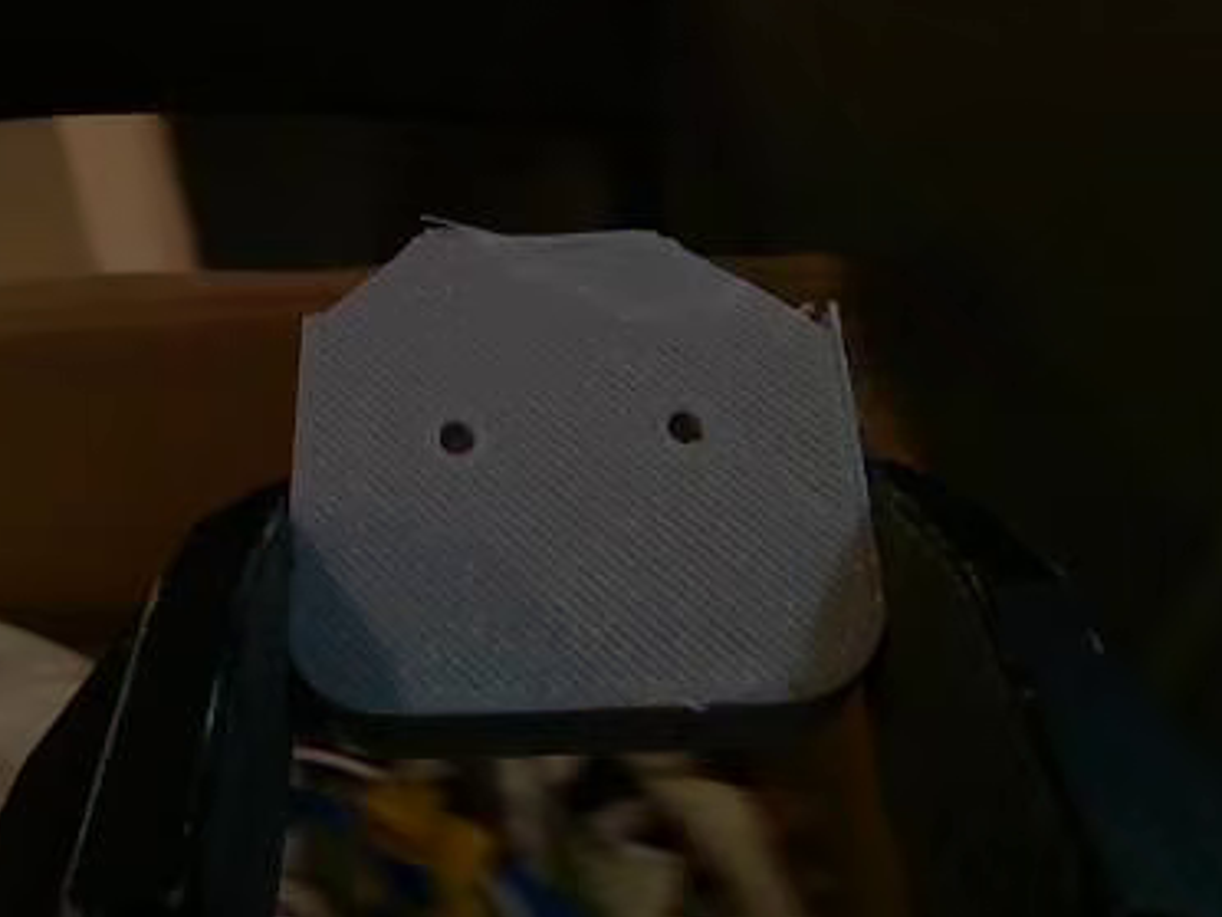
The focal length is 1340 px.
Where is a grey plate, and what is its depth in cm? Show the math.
Location: (583, 471)
Endpoints: (290, 482), (868, 495)
Size in the image = √((868 - 290)² + (495 - 482)²) = 578 px
Actual size ≈ 4.6 cm
Distance = focal length × actual size / size in the image = 1340 × 4.6 / 578 = 10.7 cm
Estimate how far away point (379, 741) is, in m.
0.10
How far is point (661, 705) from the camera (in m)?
0.10
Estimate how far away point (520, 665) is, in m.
0.10
